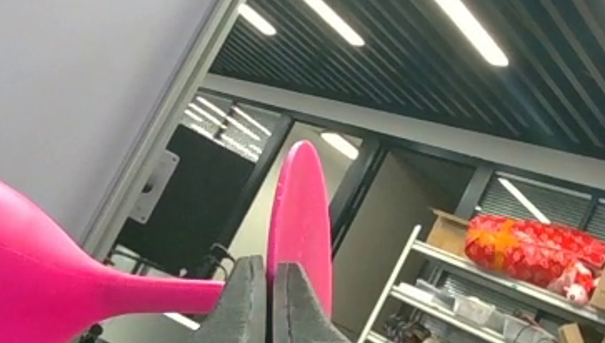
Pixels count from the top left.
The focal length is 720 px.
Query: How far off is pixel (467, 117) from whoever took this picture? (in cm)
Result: about 503.7 centimeters
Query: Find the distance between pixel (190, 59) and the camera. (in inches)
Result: about 36.5 inches
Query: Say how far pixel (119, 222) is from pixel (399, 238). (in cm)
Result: about 450.0 centimeters
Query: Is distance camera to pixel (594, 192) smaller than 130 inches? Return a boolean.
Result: false
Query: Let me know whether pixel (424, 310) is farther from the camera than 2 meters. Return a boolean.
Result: true
